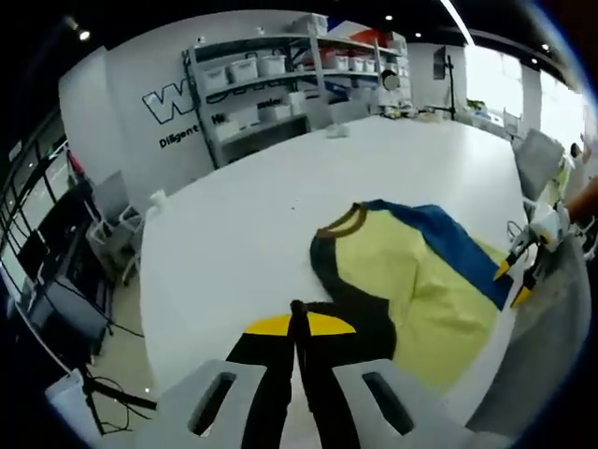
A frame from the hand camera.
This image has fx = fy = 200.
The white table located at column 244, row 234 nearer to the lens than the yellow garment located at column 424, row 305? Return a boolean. false
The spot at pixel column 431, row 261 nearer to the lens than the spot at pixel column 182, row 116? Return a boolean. true
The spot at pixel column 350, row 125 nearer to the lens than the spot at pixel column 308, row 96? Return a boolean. true
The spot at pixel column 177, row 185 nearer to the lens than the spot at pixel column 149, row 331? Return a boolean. false
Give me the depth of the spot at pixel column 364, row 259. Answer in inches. 13.8 inches
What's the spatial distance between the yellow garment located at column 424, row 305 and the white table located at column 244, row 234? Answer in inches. 16.5 inches
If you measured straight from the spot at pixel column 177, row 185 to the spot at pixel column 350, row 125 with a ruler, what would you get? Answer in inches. 83.6 inches
